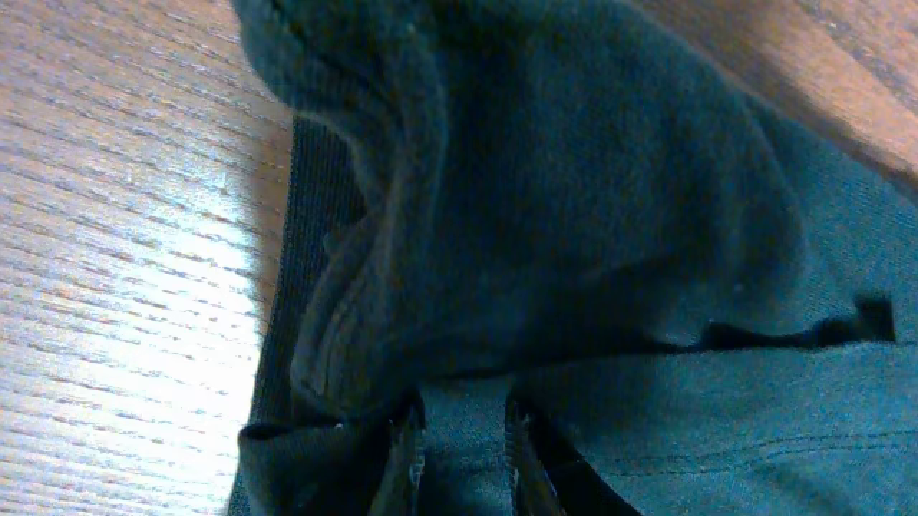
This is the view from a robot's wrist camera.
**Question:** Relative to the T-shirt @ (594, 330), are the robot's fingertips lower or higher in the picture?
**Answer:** lower

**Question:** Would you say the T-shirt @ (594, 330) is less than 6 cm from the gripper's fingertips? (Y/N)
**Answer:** Y

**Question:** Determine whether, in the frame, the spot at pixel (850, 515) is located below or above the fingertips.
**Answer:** below

